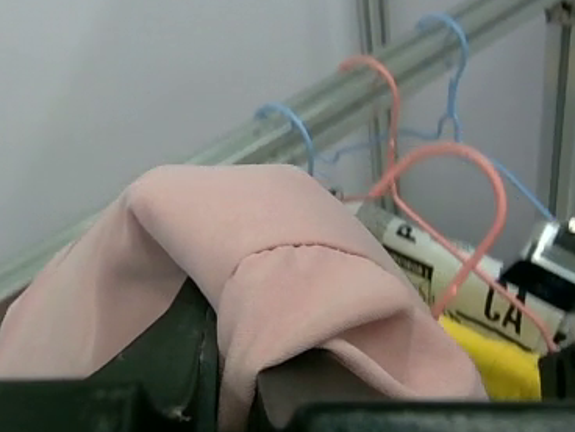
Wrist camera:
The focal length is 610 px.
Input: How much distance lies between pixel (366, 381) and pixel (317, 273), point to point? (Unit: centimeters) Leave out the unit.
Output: 1.8
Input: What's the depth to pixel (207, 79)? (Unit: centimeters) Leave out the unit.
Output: 73.4
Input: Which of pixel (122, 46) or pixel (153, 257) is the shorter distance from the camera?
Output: pixel (153, 257)
